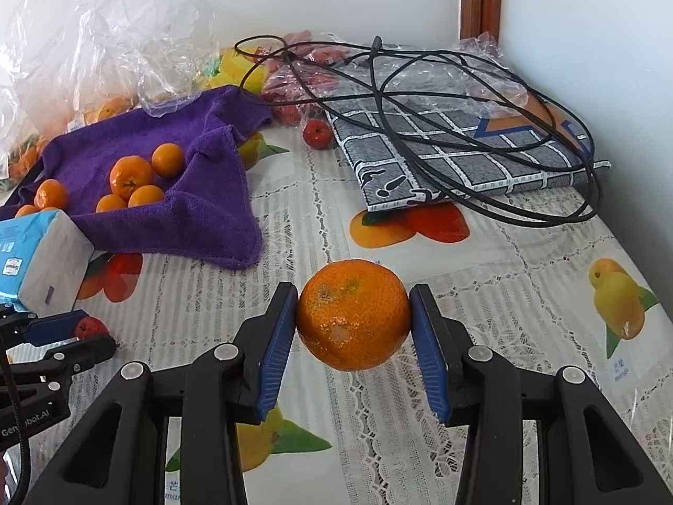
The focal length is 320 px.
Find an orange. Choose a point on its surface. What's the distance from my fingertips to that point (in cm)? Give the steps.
Where the fingertips would meet: at (355, 298), depth ≈ 12.9 cm
Orange: at (354, 310), depth ≈ 10.0 cm
Forward = object depth − fingertip depth = 10.0 − 12.9 = -2.9 cm
Right of the fingertips ≈ -0.1 cm
Down from the fingertips ≈ -0.4 cm
Total distance = √(forward² + right² + down²) = √((-2.9)² + (-0.1)² + (-0.4)²) = 2.9 cm
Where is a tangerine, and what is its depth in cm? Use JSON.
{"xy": [168, 157], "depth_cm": 26.1}
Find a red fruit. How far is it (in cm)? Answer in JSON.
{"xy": [316, 133], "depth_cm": 28.8}
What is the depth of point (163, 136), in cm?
34.3
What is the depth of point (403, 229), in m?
0.21
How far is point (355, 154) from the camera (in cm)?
25.0
